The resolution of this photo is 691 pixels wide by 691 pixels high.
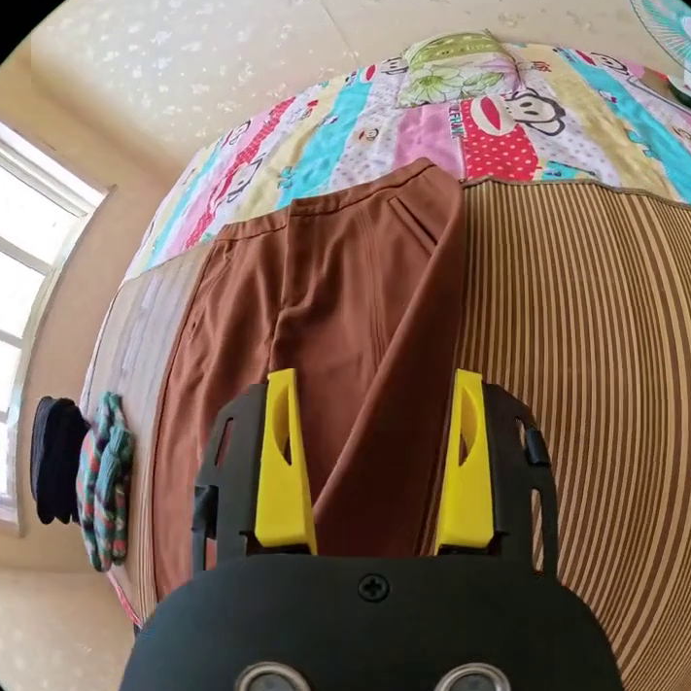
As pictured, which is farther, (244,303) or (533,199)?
(244,303)

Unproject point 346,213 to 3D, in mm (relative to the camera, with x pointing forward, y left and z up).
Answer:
(309, 1, 157)

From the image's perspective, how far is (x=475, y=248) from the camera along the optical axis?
0.223m

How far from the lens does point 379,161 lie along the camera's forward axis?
0.344m

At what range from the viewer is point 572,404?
0.144 meters

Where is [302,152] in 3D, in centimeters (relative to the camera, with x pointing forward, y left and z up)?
(46.3, 9.0, 37.3)

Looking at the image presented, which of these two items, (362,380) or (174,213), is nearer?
(362,380)

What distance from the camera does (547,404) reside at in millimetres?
154

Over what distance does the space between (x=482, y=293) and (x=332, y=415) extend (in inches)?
6.27

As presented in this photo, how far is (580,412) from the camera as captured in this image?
0.458 ft

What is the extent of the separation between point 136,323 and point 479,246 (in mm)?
701

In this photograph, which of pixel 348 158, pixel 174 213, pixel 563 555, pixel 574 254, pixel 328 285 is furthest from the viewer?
pixel 174 213

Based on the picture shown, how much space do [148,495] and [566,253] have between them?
59.9cm

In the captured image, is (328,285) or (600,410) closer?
(600,410)

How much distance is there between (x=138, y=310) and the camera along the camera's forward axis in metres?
0.577

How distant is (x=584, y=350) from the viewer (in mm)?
152

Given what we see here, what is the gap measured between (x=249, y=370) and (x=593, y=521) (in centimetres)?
34.0

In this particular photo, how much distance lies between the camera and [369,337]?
0.755 feet

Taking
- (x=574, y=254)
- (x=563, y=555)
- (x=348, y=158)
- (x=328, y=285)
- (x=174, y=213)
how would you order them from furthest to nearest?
1. (x=174, y=213)
2. (x=348, y=158)
3. (x=328, y=285)
4. (x=574, y=254)
5. (x=563, y=555)

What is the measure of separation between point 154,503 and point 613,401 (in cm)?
54.4

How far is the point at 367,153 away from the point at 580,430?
0.439 m

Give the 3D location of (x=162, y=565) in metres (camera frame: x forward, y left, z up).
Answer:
(0.265, 0.278, -0.300)

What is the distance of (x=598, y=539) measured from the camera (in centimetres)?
10.0
